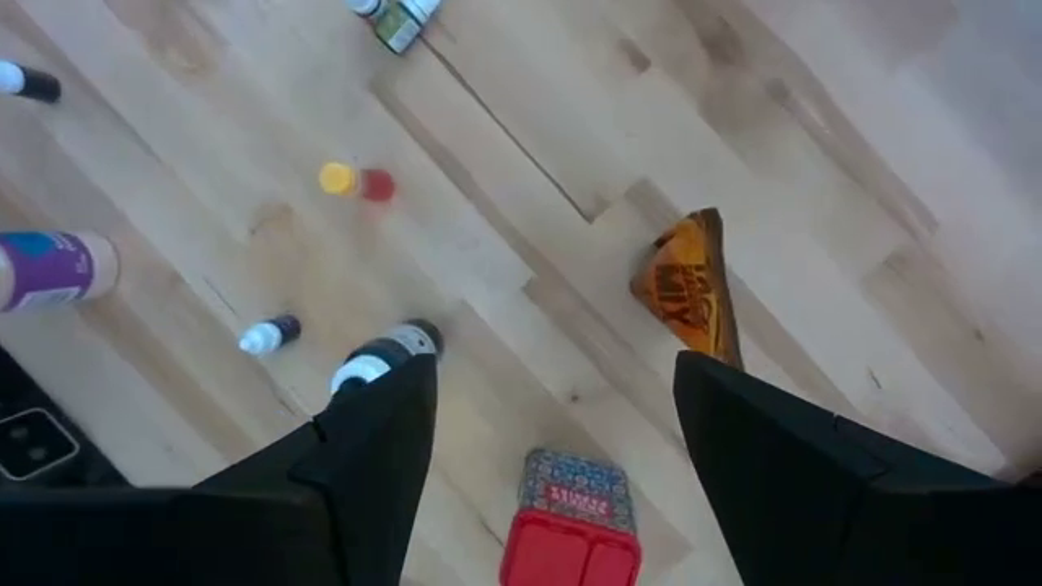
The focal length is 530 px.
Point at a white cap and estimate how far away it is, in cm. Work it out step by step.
Location: (272, 332)
Edge pixels: (241, 349), (278, 330)
Span in the image = √((278 - 241)² + (349 - 330)²) = 42 px
Real span ≈ 2.3 cm
Depth = focal length · real span / span in the image = 530 · 2.3 / 42 = 29.0 cm
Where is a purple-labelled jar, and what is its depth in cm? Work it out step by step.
Location: (52, 267)
Edge pixels: (60, 231), (60, 303)
Span in the image = 303 - 231 = 72 px
Real span ≈ 4.4 cm
Depth = focal length · real span / span in the image = 530 · 4.4 / 72 = 32.4 cm
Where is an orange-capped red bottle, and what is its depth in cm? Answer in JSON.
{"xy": [354, 181], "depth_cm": 27.1}
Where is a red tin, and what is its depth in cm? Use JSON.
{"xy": [560, 524], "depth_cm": 25.8}
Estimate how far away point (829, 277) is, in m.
0.302
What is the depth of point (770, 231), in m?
0.303
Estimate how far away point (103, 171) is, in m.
0.350
